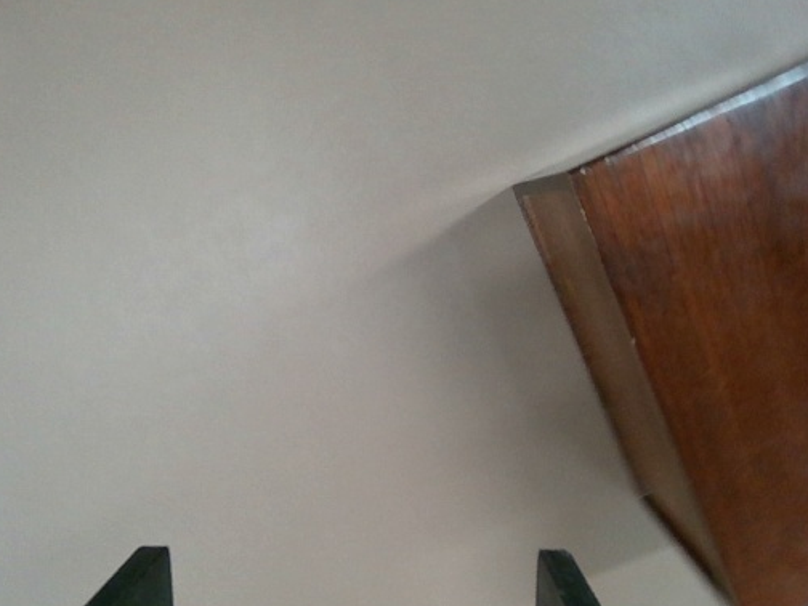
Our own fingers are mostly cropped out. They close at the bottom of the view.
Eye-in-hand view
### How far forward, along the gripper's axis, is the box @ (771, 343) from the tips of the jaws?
9.0 in

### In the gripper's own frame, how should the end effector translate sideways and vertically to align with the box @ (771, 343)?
right: 9.8 in, up: 1.8 in

